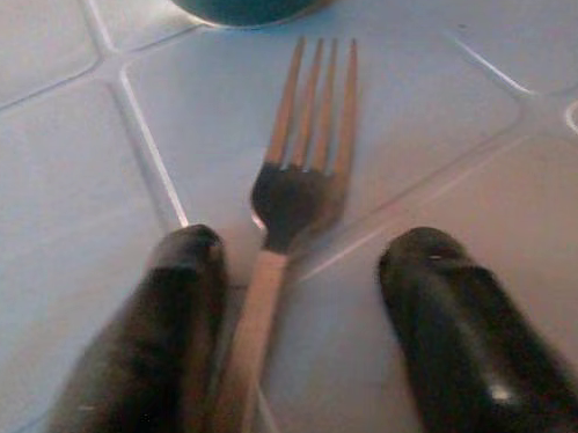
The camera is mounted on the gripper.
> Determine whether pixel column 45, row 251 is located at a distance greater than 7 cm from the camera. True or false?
true
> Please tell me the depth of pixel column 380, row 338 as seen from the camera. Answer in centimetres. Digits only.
9.5
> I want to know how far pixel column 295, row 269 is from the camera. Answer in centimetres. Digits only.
10.8
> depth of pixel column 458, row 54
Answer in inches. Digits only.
6.0
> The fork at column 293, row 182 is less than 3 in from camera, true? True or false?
false
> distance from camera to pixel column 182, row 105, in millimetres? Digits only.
146
